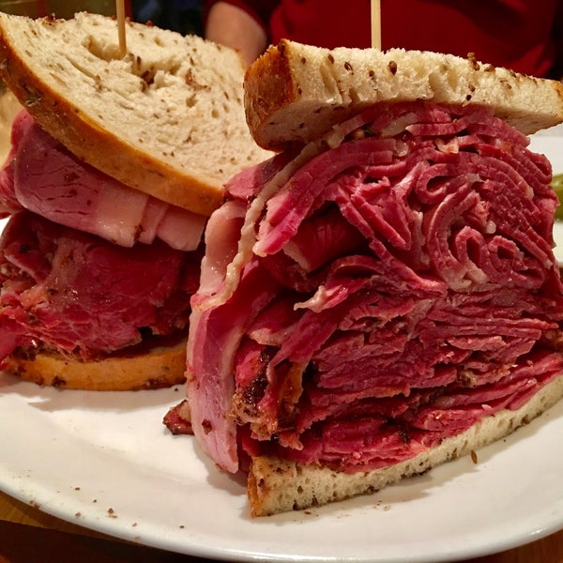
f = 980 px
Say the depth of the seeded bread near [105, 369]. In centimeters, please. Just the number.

43.7

